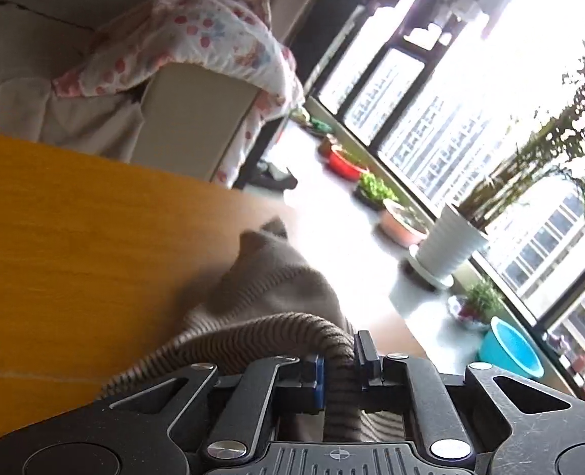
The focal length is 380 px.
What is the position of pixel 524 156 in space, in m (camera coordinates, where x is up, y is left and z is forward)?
(0.431, -1.180, 1.665)

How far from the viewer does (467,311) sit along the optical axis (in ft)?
6.10

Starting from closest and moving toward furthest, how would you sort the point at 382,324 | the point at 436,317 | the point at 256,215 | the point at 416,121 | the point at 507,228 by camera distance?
the point at 382,324, the point at 256,215, the point at 436,317, the point at 507,228, the point at 416,121

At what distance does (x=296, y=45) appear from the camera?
118.6cm

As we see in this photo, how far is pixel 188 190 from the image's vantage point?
414 millimetres

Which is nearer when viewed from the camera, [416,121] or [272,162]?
[272,162]

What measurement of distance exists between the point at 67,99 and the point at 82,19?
2.095ft

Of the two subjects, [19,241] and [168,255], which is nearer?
[19,241]

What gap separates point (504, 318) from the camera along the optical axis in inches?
69.45

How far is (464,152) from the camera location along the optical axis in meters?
2.41

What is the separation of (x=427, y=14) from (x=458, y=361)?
2383 millimetres

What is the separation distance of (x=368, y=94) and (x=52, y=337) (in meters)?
3.52

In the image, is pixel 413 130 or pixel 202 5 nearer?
pixel 202 5

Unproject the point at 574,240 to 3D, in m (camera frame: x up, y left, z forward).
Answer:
(-0.003, -1.518, 1.647)

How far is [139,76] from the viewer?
0.64 m

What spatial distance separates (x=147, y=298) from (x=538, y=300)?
7.067 feet

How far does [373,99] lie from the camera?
3256mm

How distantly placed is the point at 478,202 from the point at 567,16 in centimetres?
147.6

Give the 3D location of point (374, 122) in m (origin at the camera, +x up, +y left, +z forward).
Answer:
(1.026, -0.707, 3.211)

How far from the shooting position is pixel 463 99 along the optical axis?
8.009 feet

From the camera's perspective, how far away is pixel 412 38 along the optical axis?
2844 mm

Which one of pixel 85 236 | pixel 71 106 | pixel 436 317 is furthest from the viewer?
pixel 436 317

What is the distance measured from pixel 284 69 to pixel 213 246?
1.821 feet
